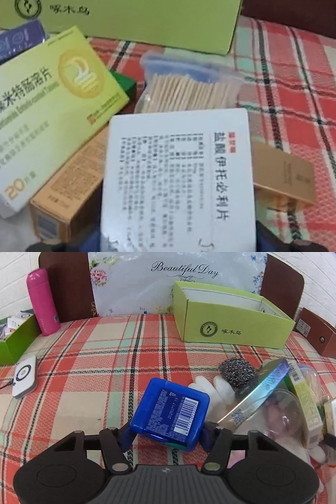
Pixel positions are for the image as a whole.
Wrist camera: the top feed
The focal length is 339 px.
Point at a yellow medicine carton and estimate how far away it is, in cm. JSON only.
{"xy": [34, 119], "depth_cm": 17.3}
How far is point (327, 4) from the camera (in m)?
0.455
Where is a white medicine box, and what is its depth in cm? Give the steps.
Pixel: (179, 210)
Endpoints: (101, 215), (255, 217)
Apparent size = √((255 − 101)² + (217 − 215)²) = 154 px
True size ≈ 6.2 cm
Distance from the camera = focal length × true size ÷ apparent size = 339 × 6.2 ÷ 154 = 13.6 cm
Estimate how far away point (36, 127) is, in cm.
17.3
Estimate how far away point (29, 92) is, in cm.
17.6
